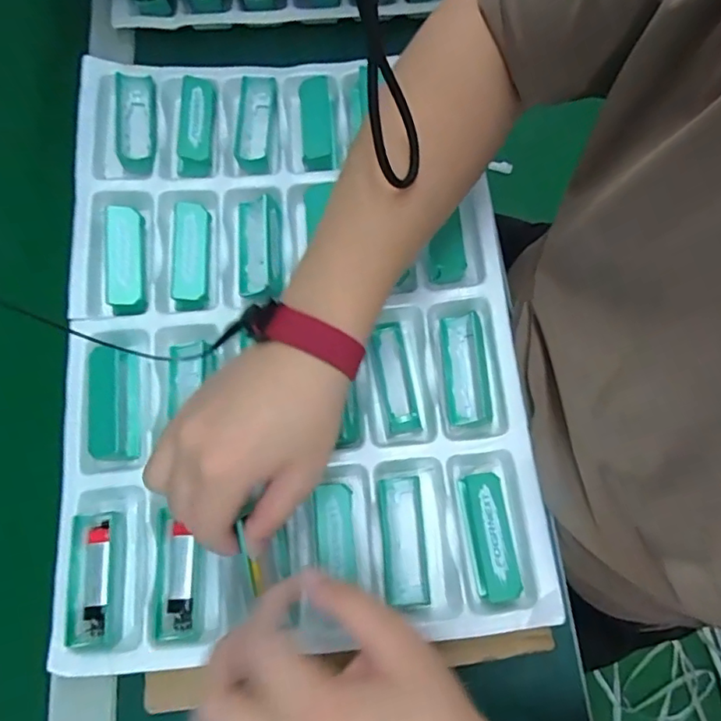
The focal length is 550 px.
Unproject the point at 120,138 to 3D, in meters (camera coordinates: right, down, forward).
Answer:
(-0.196, -0.181, 0.457)

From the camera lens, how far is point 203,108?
1.494ft

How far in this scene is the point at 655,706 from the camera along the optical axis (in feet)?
3.20

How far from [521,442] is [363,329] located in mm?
140

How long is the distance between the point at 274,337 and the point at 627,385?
19.4cm

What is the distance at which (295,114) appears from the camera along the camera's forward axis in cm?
48.8

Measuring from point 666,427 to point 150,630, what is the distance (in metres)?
0.32

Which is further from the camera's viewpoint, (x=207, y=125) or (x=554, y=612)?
(x=207, y=125)

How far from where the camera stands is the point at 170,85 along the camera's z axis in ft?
1.54

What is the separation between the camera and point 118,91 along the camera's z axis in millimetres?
461

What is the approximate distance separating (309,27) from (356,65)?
3.23 inches

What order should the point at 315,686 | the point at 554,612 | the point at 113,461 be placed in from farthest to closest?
the point at 113,461 > the point at 554,612 > the point at 315,686

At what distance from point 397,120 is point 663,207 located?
14.8 centimetres

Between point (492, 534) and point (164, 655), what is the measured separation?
215 millimetres

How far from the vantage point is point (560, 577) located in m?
0.34

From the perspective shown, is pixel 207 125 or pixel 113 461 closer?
pixel 113 461

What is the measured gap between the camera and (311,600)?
27.4 cm

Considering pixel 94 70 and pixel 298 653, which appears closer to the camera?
pixel 298 653

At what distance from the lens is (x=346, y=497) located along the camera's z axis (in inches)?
14.12

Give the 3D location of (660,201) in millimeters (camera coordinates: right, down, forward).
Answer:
(140, -74, 252)

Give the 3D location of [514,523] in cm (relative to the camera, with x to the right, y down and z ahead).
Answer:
(10.3, 10.9, 36.0)

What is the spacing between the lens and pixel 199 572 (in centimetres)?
36.4

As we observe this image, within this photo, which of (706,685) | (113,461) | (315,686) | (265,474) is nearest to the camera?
(315,686)
